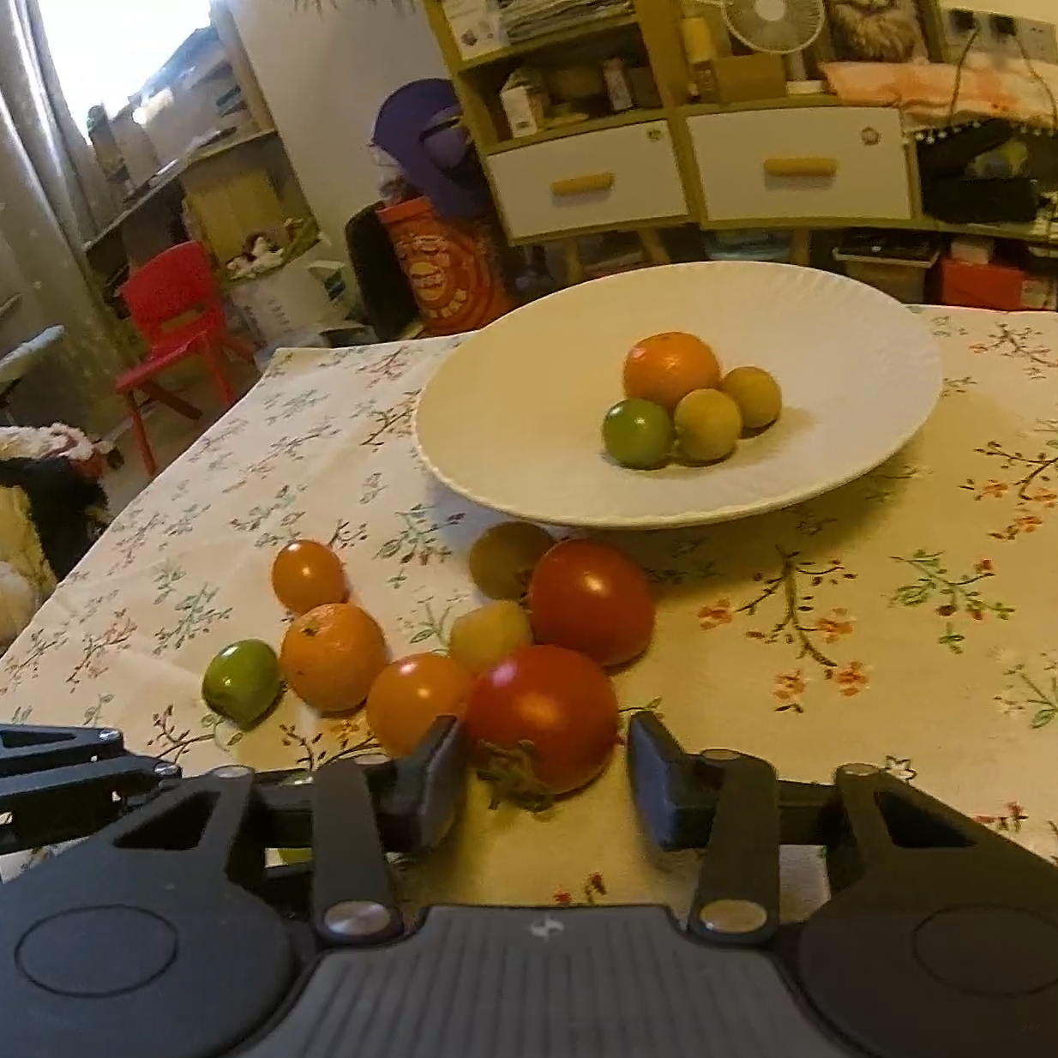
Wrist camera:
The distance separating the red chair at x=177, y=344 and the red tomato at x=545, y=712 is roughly 160.2 cm.
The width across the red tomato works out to 3.6 cm.
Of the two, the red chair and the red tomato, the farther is the red chair.
